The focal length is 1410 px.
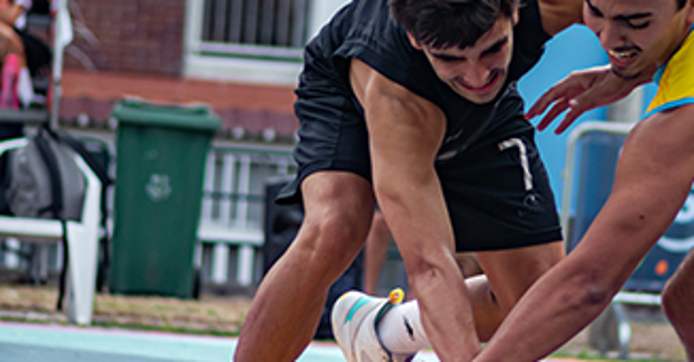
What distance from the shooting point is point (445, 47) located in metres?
3.08

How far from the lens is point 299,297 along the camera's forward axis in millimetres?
3506

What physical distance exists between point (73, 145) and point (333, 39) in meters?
5.67

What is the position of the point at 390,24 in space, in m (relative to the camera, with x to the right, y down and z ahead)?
(0.11, -0.38, 3.42)

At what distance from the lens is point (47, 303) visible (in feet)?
32.1

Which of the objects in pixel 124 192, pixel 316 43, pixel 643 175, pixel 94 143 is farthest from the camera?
pixel 94 143

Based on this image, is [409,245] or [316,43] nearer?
[409,245]

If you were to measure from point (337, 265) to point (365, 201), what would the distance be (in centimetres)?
21

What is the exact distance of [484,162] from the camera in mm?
3849

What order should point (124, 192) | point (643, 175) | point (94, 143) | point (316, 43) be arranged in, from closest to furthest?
point (643, 175) → point (316, 43) → point (124, 192) → point (94, 143)

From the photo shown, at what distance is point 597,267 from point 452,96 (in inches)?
27.6

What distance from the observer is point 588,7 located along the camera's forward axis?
2999 millimetres

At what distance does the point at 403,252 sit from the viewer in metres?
3.27

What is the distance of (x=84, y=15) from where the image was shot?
49.6 feet

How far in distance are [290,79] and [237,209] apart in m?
2.38

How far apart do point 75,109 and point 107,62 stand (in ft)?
3.07

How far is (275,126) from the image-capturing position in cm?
1445

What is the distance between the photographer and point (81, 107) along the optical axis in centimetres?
1440

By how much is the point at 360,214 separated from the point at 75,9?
12038mm

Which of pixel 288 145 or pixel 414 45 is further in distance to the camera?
pixel 288 145

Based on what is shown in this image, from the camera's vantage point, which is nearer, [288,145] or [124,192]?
[124,192]

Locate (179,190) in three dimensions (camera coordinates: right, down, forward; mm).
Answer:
(-1171, 65, 10097)

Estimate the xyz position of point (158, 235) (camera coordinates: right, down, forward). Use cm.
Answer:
(-131, 38, 1008)
